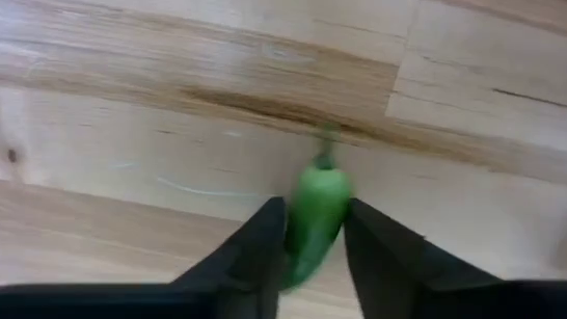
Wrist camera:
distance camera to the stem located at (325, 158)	10.2 cm
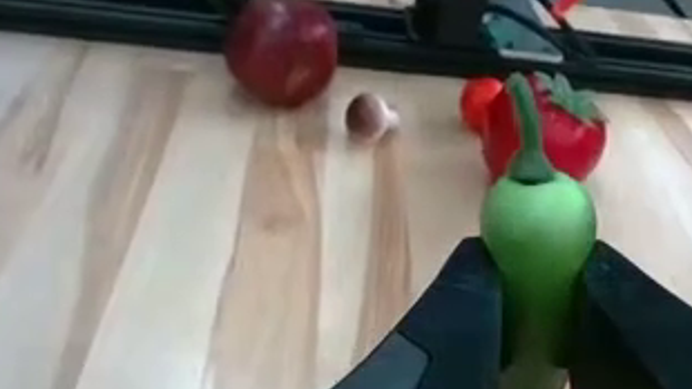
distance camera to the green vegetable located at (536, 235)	8.8 cm
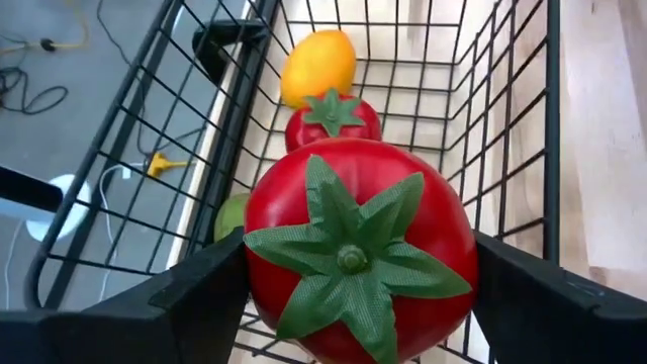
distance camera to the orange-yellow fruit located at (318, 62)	25.0 cm
